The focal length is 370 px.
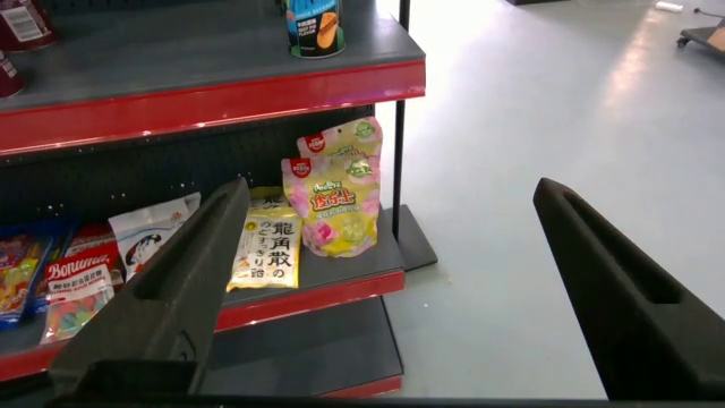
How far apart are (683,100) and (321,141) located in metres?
2.625

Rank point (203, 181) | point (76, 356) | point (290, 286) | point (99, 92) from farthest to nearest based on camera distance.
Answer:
1. point (203, 181)
2. point (290, 286)
3. point (99, 92)
4. point (76, 356)

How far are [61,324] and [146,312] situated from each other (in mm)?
767

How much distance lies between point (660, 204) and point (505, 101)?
0.933 metres

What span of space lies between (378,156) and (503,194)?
1.170 meters

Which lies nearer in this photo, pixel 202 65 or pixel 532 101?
pixel 202 65

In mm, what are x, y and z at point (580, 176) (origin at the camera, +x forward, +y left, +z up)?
(1777, -1034, 140)

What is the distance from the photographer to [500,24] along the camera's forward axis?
292.7 cm

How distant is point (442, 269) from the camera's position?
1.374 m

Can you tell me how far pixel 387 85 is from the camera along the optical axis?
0.416 metres

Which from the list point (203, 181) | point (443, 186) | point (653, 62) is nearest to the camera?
point (203, 181)

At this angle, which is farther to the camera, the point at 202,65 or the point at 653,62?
the point at 653,62

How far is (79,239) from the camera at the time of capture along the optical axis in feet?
2.534

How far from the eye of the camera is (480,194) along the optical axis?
166.1cm

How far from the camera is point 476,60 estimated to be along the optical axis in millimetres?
2501

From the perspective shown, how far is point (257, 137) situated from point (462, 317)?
34.76 inches

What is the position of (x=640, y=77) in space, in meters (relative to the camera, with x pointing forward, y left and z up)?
(2.434, -1.808, 0.837)

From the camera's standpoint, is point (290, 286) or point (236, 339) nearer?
point (290, 286)

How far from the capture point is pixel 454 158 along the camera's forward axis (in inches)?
71.63

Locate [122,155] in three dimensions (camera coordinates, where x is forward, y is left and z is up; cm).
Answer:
(74.1, 48.0, 9.9)

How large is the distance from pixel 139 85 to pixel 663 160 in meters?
2.305

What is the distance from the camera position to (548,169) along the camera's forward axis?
179.3 cm

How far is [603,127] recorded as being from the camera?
2048mm
